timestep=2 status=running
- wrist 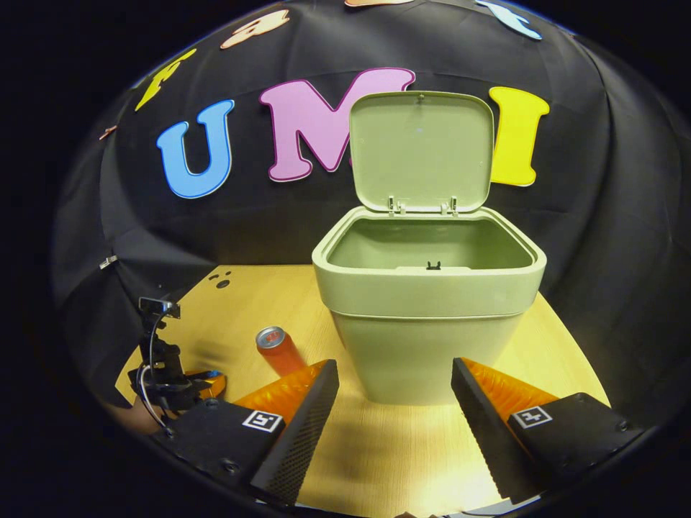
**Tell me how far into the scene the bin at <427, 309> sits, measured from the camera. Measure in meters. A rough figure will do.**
about 0.16 m

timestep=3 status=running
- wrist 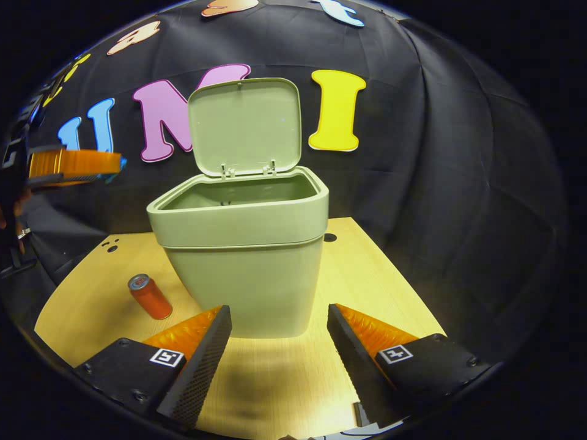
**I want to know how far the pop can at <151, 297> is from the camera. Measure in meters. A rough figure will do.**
about 0.28 m

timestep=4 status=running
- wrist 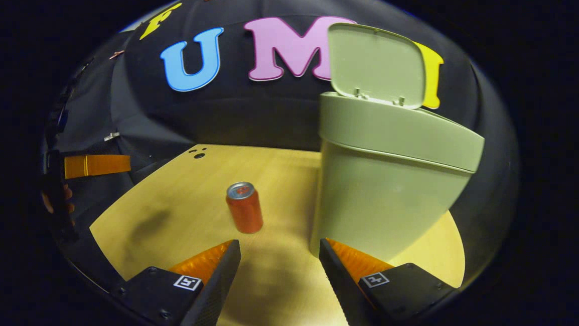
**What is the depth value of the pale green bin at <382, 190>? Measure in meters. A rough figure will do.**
about 0.13 m

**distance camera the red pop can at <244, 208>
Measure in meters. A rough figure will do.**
about 0.27 m

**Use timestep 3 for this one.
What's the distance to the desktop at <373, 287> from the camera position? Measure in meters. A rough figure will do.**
about 0.41 m

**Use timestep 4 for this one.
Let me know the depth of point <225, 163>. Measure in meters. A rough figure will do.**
about 0.61 m

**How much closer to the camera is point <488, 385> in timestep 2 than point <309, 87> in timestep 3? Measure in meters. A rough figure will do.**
0.33 m

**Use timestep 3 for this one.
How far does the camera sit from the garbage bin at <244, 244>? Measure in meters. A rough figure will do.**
about 0.17 m

